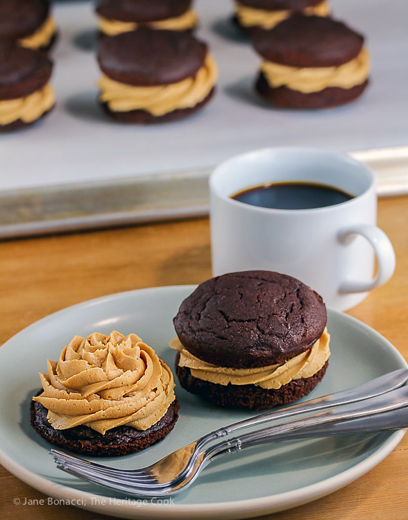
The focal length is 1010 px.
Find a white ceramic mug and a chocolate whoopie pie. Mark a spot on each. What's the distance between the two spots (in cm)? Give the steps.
White ceramic mug: at (301, 232), depth ≈ 54.4 cm
Chocolate whoopie pie: at (250, 340), depth ≈ 47.1 cm
Gap across the image ≈ 6.1 cm
Depth gap = 54.4 − 47.1 = 7.3 cm
Straight-line distance = √(gap across the image² + depth gap²) = √(6.1² + 7.3²) = 9.5 cm
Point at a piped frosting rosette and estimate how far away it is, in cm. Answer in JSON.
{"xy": [107, 383], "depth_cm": 46.2}
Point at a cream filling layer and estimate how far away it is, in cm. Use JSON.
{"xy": [262, 373], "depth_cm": 47.9}
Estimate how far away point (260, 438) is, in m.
0.447
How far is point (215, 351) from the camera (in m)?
0.473
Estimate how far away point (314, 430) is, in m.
0.449
